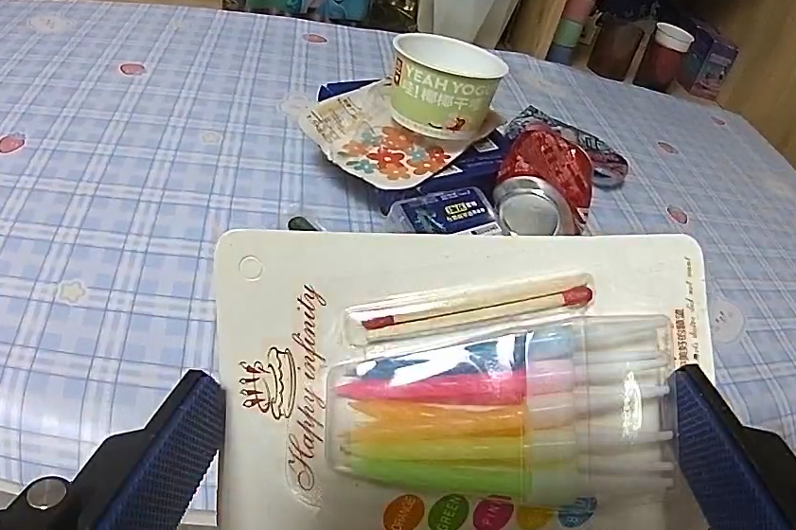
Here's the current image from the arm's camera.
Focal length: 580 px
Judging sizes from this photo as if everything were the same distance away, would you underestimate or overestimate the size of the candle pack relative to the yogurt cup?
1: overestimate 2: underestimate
1: overestimate
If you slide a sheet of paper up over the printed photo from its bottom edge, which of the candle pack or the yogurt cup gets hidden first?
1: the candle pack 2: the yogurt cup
1: the candle pack
